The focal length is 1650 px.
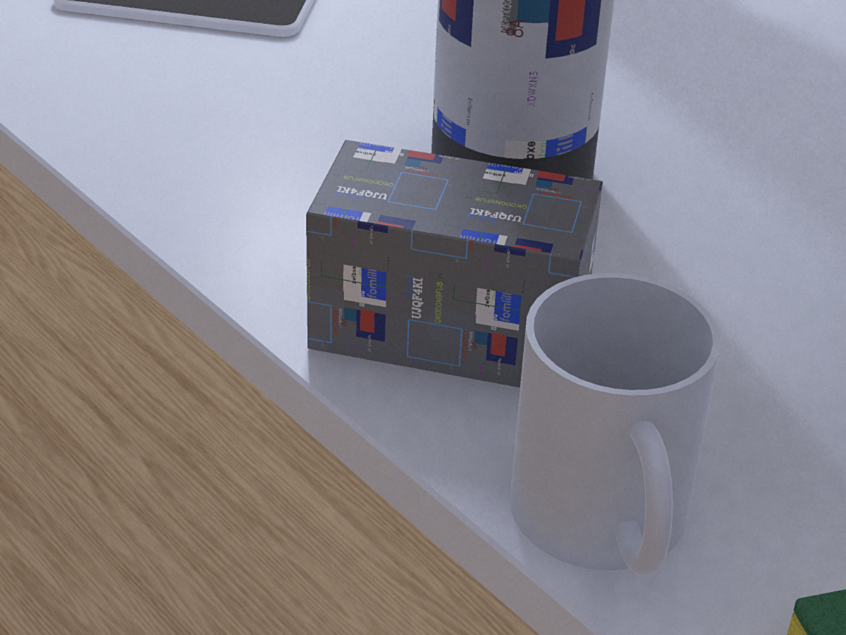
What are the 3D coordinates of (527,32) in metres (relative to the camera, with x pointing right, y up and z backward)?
(0.050, 0.137, -0.791)

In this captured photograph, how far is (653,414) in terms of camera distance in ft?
2.034

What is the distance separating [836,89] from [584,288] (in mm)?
380

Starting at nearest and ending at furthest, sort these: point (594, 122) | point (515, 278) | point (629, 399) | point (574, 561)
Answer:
1. point (629, 399)
2. point (574, 561)
3. point (515, 278)
4. point (594, 122)

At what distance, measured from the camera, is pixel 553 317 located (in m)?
0.669

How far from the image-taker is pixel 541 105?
81.7 centimetres

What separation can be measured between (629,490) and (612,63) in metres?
0.417

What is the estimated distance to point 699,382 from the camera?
623 millimetres

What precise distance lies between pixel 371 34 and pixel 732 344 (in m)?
0.343

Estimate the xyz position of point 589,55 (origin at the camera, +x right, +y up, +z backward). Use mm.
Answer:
(82, 129, -813)

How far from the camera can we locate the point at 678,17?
1.044 metres

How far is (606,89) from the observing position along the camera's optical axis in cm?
97.1

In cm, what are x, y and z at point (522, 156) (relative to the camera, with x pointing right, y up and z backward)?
(5.0, 8.1, -83.5)

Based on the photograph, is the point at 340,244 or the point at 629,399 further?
the point at 340,244

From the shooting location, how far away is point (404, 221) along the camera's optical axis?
0.723m

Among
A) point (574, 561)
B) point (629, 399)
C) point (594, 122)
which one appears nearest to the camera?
point (629, 399)

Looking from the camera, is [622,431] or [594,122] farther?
[594,122]

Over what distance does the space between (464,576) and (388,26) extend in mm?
724

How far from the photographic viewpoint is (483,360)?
75.3 cm

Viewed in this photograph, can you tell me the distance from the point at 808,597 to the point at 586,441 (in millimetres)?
103

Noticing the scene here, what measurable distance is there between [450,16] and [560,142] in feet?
0.280

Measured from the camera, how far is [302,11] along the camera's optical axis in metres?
1.018
